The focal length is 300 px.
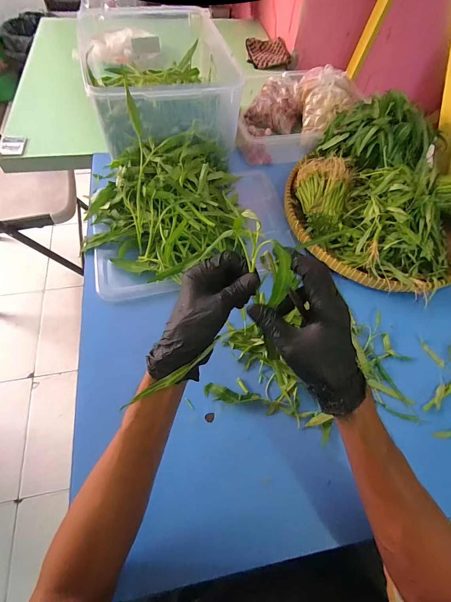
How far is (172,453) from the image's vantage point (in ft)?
1.316

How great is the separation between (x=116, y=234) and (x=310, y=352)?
1.397 feet

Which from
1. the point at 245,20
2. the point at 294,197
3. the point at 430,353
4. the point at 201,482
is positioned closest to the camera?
the point at 201,482

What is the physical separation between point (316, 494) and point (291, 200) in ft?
1.653

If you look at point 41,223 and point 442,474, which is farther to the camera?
point 41,223

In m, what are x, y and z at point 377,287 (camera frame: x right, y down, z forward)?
(0.271, -0.024, 0.535)

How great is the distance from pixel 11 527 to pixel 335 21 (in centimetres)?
178.4

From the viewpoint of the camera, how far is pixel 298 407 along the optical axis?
443 millimetres

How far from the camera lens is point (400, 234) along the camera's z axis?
0.528 meters

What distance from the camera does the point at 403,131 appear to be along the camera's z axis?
1.943 feet

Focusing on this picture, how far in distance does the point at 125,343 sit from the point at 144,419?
0.705 ft

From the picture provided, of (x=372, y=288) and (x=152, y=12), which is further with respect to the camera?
(x=152, y=12)

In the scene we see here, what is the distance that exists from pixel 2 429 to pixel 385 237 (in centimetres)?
131.1

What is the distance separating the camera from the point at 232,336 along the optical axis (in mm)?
487

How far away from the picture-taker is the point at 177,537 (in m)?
0.355

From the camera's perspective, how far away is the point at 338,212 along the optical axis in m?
0.570

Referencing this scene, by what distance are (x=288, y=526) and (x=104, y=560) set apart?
8.43 inches

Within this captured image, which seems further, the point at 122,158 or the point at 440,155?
the point at 440,155

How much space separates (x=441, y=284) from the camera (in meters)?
0.532

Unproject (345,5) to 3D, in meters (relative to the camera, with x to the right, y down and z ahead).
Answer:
(0.333, -0.817, 0.830)

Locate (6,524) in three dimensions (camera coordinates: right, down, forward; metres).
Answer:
(-0.671, 0.684, 0.919)

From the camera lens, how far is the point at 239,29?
122.6cm

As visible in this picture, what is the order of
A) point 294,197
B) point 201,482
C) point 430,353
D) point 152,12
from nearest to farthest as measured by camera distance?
point 201,482 → point 430,353 → point 294,197 → point 152,12
